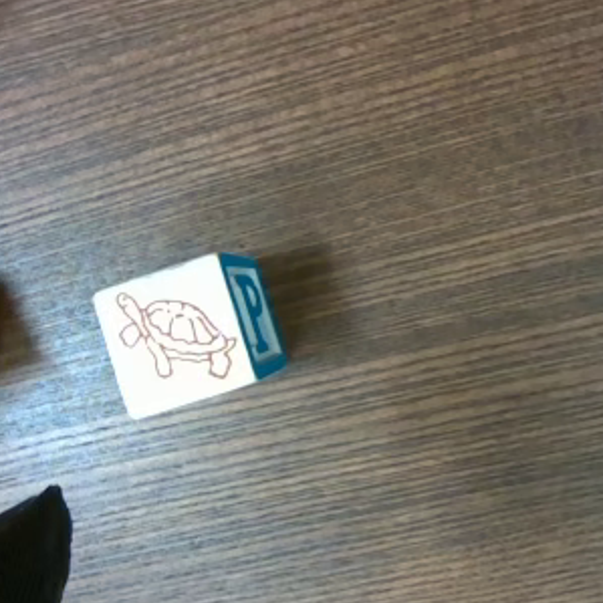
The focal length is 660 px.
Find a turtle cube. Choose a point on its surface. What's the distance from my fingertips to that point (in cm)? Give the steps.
Where the fingertips would meet: pixel (383, 530), depth ~ 9.5 cm
Turtle cube: pixel (186, 319), depth ~ 14.2 cm
Forward = object depth - fingertip depth = 14.2 - 9.5 = 4.7 cm
Right of the fingertips ~ -4.3 cm
Down from the fingertips ~ -2.8 cm
Distance = sqrt(forward**2 + right**2 + down**2) = sqrt(4.7**2 + (-4.3)**2 + (-2.8)**2) = 7.0 cm
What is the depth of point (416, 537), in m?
0.168
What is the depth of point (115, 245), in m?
0.175
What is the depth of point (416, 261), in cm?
16.8
